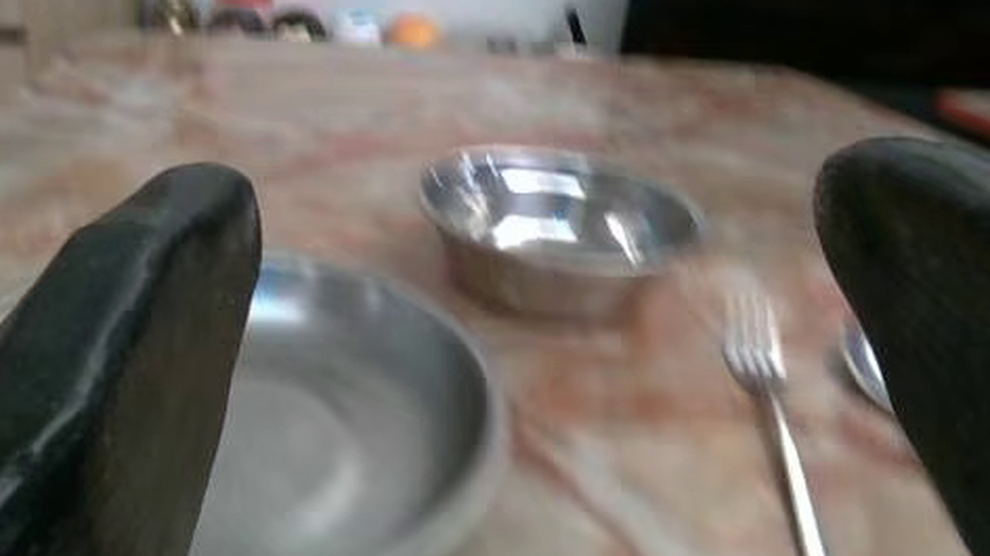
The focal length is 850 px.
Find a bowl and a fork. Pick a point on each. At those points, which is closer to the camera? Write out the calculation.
Bowl: pixel (556, 223), depth: about 43.9 cm
Fork: pixel (775, 420), depth: about 31.9 cm
Depths: 31.9 < 43.9
Answer: fork
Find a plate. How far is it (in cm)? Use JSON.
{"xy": [315, 441], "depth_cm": 28.6}
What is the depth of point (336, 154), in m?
0.579
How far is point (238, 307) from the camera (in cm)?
9.2
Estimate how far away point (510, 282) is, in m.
0.385
